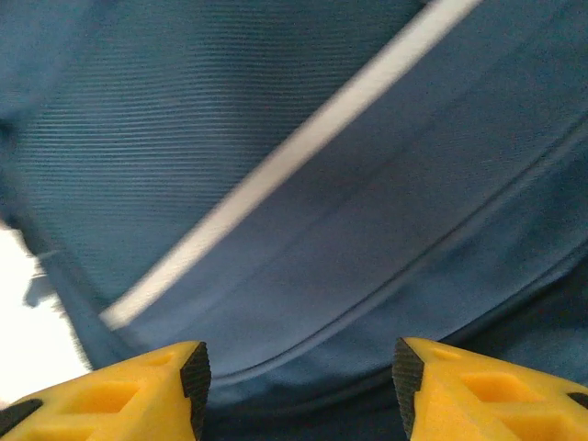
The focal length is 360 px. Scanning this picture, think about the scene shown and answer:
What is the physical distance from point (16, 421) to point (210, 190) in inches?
3.78

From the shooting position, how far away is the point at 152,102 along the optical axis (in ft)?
0.475

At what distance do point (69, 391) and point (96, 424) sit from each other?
0.042 ft

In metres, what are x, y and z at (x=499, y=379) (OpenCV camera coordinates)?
(0.040, 0.032, 0.070)

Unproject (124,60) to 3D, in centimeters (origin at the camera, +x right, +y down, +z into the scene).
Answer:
(-7.1, -6.6, 14.7)

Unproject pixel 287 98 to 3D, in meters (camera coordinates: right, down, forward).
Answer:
(-0.004, -0.045, 0.132)

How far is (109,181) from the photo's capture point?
0.154 meters

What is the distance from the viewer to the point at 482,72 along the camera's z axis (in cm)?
11.6

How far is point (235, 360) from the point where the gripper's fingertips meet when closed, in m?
0.072

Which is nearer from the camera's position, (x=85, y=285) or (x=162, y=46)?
(x=162, y=46)

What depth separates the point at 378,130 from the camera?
12.5 cm

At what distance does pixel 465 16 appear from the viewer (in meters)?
0.114

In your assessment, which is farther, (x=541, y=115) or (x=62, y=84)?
(x=62, y=84)

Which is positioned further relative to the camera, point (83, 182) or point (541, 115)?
point (83, 182)

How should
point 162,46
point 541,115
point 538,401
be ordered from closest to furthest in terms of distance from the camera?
point 538,401 → point 541,115 → point 162,46

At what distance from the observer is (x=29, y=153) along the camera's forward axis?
16.5 centimetres

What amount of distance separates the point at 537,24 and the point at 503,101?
0.94 inches

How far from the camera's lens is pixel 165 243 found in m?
0.150

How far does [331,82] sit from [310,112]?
13mm

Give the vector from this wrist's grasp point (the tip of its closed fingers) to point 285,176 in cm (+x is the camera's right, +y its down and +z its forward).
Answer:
(-0.5, -5.2, 4.1)

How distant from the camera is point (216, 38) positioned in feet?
0.445

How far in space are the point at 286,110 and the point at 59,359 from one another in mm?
227

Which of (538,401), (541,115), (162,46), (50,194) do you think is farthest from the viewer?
(50,194)

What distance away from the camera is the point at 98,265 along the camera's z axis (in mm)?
161

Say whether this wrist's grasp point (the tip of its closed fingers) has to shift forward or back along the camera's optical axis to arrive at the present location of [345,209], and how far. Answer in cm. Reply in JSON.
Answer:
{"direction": "forward", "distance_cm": 3.9}

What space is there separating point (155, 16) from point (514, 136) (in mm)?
142

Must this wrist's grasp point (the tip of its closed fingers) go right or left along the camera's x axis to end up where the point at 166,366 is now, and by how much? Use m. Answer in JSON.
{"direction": "left", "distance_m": 0.029}
